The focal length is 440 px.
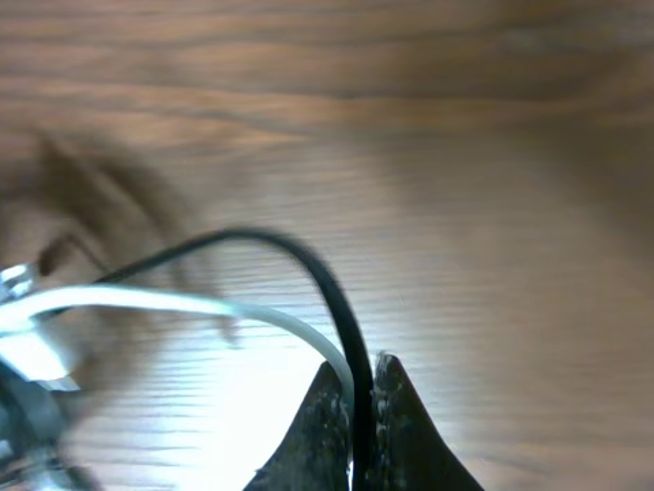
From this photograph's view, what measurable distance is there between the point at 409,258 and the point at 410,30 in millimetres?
113

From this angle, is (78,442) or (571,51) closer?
(571,51)

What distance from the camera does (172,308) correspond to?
232 millimetres

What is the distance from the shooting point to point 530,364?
8.67 inches

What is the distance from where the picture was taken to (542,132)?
0.214 m

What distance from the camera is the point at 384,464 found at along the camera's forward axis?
0.197 feet

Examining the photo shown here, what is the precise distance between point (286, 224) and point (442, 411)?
12.5 cm

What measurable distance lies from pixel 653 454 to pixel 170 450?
251 mm

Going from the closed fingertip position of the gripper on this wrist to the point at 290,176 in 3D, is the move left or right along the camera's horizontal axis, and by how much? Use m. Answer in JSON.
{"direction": "left", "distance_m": 0.023}

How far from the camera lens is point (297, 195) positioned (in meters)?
0.224

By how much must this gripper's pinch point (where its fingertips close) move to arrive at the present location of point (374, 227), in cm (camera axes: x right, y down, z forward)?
(1.9, -4.4, 12.8)

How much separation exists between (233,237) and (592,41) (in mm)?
204

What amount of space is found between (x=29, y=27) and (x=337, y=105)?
0.529 ft

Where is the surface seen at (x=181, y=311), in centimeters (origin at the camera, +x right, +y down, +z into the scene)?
(-7.4, 3.4, 23.2)

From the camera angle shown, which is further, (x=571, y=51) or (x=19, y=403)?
(x=19, y=403)

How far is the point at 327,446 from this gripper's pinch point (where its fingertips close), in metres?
0.033

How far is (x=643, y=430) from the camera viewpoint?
0.714 ft

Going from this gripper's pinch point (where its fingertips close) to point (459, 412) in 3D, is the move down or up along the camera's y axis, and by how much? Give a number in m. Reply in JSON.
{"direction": "down", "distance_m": 0.052}

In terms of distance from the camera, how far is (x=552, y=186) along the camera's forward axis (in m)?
0.215

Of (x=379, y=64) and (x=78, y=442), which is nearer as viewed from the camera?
(x=379, y=64)

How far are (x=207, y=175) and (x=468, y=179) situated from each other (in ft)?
0.430

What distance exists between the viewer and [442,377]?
22.4cm

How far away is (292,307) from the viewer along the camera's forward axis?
0.228 m

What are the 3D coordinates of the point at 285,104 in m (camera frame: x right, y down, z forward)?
(-0.021, -0.071, 0.222)

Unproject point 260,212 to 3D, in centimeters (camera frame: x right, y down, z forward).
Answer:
(-3.3, -1.7, 22.6)
